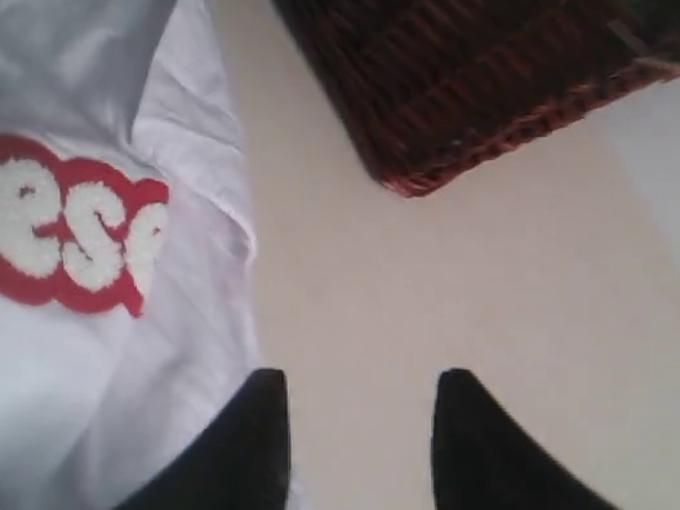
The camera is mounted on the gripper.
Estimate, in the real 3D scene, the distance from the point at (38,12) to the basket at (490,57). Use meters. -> 0.228 m
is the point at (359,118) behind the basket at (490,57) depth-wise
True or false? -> true
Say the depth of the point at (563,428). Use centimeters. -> 42.3 cm
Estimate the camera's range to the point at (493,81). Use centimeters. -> 32.4 cm
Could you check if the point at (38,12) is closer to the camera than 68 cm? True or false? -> true
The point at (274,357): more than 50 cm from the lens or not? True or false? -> false
